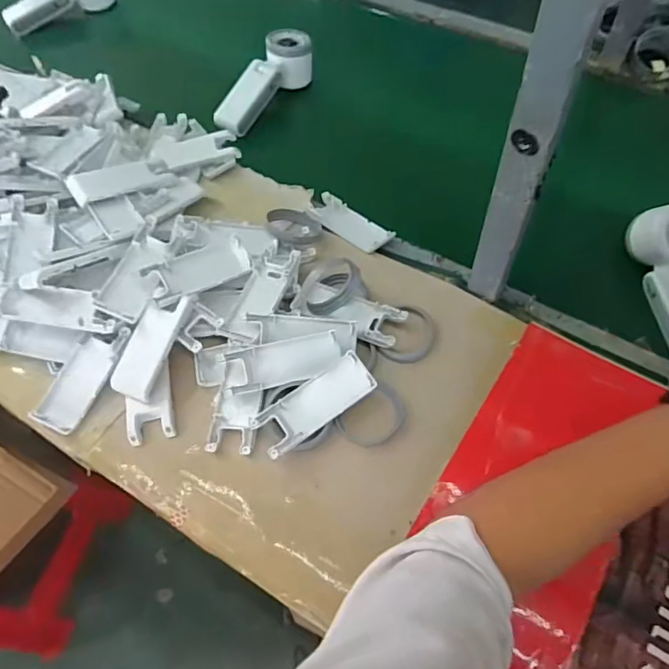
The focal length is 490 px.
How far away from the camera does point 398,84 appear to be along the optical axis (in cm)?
65.5

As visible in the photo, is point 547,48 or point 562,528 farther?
point 562,528

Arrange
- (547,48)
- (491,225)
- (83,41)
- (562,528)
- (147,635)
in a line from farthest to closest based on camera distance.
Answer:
(147,635) > (83,41) > (491,225) > (562,528) > (547,48)

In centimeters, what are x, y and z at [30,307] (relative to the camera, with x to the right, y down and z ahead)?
(-27.0, -2.2, 45.6)

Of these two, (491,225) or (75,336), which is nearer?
(491,225)

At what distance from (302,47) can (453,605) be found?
0.674m

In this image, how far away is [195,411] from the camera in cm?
44.4

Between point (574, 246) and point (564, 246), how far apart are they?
2.2cm

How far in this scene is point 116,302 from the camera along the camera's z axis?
1.470 feet

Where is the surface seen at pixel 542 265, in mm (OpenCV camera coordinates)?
(328, -107, 763)

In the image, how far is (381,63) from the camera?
67.8 cm

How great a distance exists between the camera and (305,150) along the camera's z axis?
0.714 m

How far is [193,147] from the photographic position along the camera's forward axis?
605 millimetres

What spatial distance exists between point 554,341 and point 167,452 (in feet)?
1.176

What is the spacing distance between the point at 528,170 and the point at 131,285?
1.128 feet

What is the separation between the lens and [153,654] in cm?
97.6

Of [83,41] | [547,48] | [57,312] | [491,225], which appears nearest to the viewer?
[547,48]

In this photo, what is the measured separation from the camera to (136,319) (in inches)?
17.57

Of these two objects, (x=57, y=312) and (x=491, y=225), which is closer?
(x=491, y=225)

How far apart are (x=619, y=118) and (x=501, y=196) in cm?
46.5

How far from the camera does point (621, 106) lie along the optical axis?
0.684 meters

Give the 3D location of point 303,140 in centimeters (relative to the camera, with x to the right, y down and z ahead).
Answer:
(-4.1, -27.0, 71.3)

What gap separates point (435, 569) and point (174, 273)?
1.112 ft
